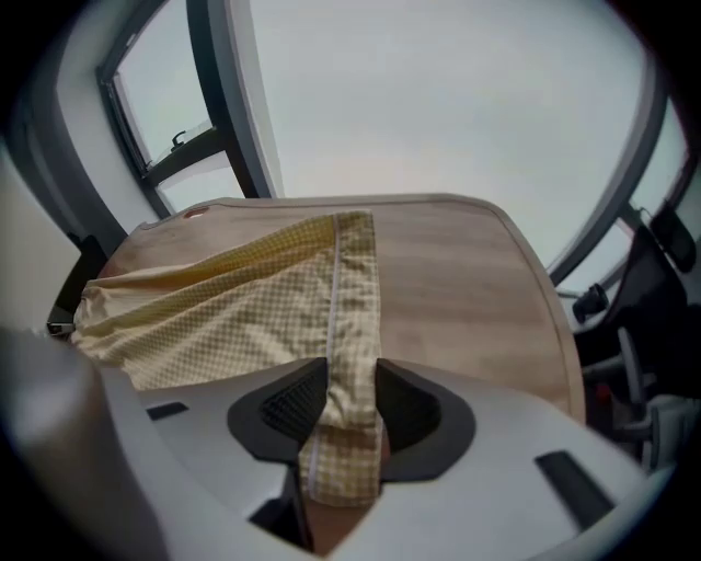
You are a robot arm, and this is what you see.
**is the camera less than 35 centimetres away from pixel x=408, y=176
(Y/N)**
N

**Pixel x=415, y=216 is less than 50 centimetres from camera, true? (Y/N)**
Y

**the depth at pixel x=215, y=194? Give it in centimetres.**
65.1 centimetres

